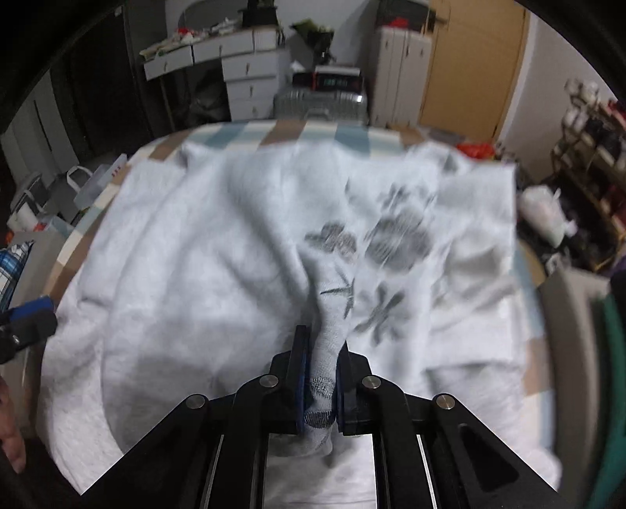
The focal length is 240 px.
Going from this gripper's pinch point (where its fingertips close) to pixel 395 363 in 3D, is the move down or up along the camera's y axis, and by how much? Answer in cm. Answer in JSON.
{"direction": "down", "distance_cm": 2.5}

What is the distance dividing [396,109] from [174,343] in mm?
1401

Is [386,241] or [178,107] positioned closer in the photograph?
[386,241]

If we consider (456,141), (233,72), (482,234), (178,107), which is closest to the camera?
(482,234)

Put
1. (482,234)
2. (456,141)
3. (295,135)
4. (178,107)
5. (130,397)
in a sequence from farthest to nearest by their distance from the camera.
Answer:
1. (456,141)
2. (178,107)
3. (295,135)
4. (482,234)
5. (130,397)

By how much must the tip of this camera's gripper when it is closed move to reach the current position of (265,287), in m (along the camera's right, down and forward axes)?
(-0.038, -0.026, 0.033)

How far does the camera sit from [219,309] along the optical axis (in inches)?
6.44

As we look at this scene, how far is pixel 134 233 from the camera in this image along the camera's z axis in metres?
0.199

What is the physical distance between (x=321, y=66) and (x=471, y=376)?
122.1 cm

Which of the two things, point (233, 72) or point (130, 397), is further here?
point (233, 72)

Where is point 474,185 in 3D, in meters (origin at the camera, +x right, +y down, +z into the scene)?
(0.166, -0.093, 0.212)

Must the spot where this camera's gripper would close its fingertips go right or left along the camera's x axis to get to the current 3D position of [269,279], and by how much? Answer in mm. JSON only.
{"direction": "left", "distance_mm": 35}

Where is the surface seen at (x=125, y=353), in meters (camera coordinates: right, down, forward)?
(-0.154, 0.065, 0.139)

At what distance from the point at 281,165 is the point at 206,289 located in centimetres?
12.3

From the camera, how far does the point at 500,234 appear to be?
19.7cm

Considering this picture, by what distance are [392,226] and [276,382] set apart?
16.5cm

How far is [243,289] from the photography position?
168mm

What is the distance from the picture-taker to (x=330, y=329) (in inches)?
4.26

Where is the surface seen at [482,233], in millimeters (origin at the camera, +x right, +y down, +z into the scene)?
(161, -37, 201)

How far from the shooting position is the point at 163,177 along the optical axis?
23.6 cm

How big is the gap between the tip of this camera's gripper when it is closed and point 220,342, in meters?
0.075

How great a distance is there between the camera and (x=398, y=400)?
0.069 meters

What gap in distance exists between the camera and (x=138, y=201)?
8.66 inches

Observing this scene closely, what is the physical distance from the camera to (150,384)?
0.134 meters

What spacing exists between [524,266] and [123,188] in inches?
21.17

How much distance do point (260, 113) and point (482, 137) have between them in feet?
5.734

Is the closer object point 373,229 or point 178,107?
point 373,229
